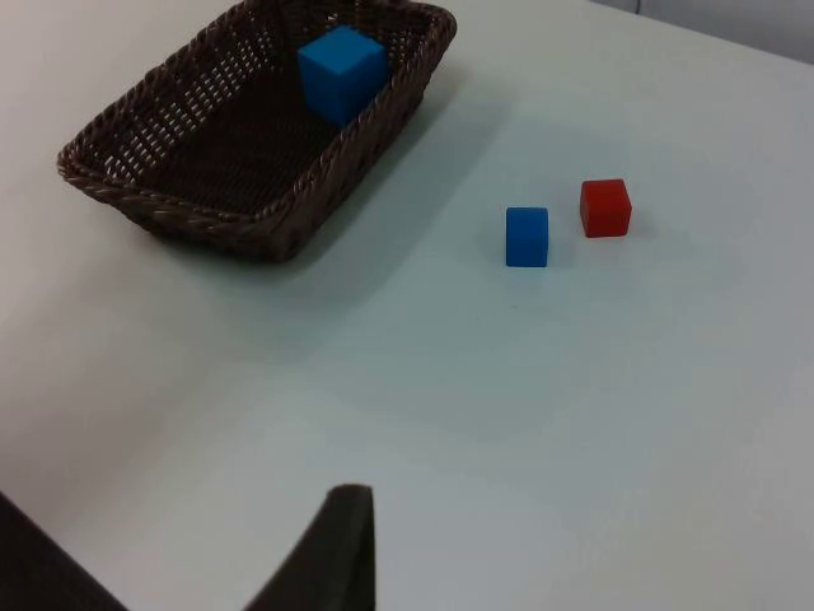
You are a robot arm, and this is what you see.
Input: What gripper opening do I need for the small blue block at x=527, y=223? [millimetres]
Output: 27 millimetres
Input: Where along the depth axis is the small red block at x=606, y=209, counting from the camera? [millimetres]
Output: 533 millimetres
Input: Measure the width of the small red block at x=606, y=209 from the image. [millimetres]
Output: 34 millimetres
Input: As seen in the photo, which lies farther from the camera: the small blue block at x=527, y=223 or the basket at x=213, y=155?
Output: the basket
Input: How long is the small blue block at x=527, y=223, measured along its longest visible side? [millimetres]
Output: 40 millimetres
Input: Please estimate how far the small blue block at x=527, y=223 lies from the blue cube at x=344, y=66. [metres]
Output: 0.19 metres
